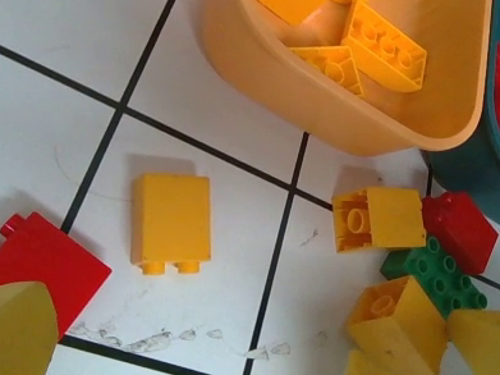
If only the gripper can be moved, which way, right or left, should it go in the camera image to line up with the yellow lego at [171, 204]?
left

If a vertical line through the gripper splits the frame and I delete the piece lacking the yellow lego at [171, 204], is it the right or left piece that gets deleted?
right

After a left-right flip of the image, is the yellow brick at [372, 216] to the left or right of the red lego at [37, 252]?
left

